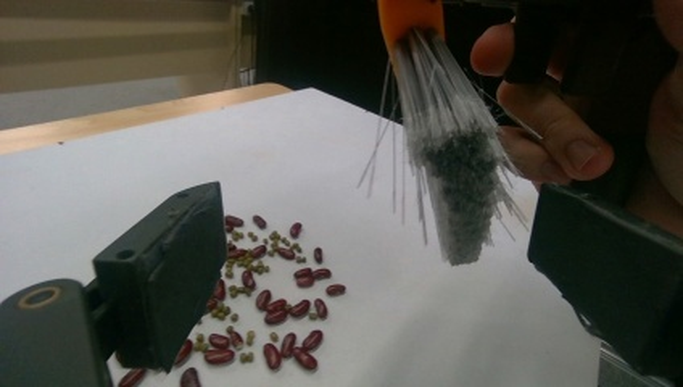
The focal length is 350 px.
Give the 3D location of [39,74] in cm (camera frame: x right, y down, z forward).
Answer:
(-104.3, -41.0, 119.9)

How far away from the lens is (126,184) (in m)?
0.324

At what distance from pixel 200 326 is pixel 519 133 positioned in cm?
21.1

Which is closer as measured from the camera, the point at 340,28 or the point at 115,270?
the point at 115,270

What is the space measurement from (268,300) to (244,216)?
0.098 meters

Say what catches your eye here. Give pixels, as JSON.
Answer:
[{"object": "bristles", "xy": [451, 179]}]

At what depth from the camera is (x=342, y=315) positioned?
9.45 inches

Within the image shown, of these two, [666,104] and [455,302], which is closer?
[666,104]

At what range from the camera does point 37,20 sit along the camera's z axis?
44.82 inches

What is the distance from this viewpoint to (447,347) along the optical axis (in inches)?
9.11

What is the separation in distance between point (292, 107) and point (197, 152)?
20.5cm

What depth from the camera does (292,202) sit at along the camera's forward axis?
0.340 meters

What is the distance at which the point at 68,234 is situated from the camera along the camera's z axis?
0.858ft

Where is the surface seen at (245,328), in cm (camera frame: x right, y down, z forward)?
(-6.1, 8.5, 22.1)

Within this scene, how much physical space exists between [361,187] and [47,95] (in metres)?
1.412

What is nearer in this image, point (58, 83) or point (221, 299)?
point (221, 299)

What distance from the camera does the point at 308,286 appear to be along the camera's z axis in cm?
25.7

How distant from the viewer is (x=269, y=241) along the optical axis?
0.290m
